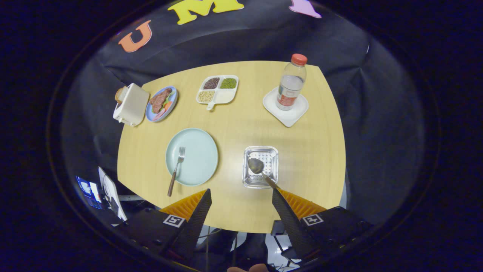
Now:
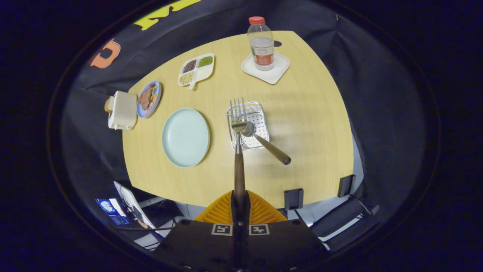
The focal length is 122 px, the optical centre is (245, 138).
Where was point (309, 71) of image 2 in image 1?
[323, 118]
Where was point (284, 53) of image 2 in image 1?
[305, 93]
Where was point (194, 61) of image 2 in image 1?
[217, 79]
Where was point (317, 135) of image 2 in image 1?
[314, 179]
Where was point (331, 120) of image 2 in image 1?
[330, 167]
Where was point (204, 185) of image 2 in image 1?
hidden
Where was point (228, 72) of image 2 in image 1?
[249, 103]
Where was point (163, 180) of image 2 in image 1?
[156, 189]
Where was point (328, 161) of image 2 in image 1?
[318, 201]
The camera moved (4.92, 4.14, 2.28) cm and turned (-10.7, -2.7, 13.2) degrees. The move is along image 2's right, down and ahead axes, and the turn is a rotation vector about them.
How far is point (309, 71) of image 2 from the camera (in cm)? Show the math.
Match in image 1: (323, 118)
Lens distortion: too large to triangulate
Depth ~ 29.8 cm
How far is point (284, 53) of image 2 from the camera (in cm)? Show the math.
Match in image 1: (305, 93)
Lens distortion: too large to triangulate
Depth ~ 31.6 cm
